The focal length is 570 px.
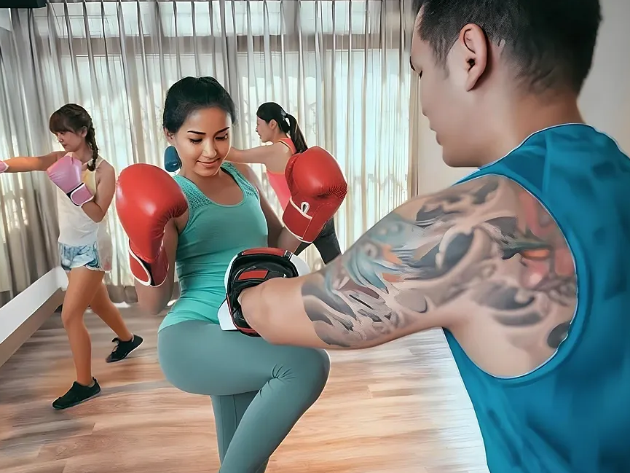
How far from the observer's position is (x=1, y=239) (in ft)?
10.3

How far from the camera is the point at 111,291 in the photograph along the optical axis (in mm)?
4030

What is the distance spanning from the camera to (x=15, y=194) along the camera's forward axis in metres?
3.40

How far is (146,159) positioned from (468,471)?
283cm

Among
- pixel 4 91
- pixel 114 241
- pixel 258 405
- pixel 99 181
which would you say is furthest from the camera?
pixel 114 241

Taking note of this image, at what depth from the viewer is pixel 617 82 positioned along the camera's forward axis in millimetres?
2974

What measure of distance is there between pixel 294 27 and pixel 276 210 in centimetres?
123

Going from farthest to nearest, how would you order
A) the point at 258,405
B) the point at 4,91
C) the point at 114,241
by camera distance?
the point at 114,241 → the point at 4,91 → the point at 258,405

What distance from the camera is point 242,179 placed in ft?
5.18

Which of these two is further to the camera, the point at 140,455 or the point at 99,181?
the point at 99,181

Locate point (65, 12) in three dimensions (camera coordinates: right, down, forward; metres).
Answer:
(-1.57, -1.41, 3.65)

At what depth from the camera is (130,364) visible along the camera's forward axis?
3.04m

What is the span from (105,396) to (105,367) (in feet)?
1.19

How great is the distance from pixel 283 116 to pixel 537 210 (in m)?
2.60

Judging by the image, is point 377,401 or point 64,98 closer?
point 377,401

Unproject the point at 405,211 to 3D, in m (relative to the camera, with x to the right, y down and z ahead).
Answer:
(0.10, -0.03, 0.62)

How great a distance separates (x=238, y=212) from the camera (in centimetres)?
148

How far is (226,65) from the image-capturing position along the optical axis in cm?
376

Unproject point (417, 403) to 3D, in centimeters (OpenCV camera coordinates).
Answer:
(45, 74, 253)

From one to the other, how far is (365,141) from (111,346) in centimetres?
208

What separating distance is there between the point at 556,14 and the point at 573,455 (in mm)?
479

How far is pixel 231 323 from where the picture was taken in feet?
3.09

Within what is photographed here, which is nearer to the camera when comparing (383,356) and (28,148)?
(383,356)
